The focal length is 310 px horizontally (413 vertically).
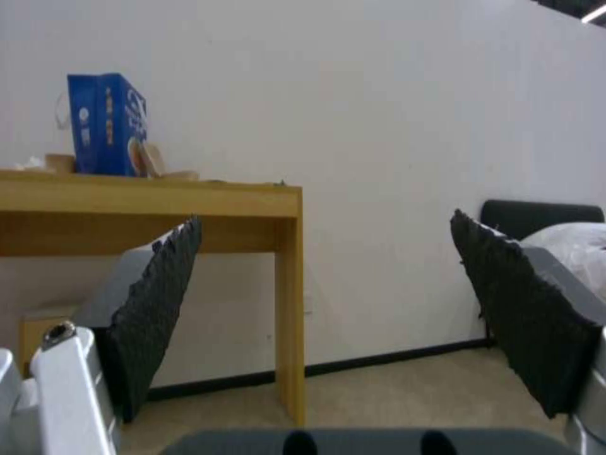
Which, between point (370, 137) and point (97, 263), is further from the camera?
point (370, 137)

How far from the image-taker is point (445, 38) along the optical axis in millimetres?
2256

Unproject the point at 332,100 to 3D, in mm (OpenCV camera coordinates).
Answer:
(172, -568, 1925)

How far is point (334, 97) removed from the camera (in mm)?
1930

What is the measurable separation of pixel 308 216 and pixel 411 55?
1139 mm

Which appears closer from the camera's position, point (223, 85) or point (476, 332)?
point (223, 85)

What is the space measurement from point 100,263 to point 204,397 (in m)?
0.723

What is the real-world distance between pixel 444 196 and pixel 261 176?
131.7 centimetres

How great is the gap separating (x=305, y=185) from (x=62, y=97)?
1.249 meters

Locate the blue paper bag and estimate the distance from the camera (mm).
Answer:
(107,123), 1207 mm

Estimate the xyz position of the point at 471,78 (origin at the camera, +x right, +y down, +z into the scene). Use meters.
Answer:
(1.265, -0.817, 2.333)

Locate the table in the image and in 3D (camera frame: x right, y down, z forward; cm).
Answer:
(151, 193), at (-61.4, -8.8, 122.9)

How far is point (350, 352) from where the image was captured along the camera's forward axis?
191.0 centimetres

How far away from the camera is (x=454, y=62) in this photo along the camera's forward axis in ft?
7.475

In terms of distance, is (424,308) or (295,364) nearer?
(295,364)

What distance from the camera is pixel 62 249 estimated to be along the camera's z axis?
1.378 metres

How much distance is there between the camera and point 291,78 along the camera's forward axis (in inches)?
72.24

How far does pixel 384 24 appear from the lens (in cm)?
206.8

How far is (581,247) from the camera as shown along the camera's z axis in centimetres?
181.8
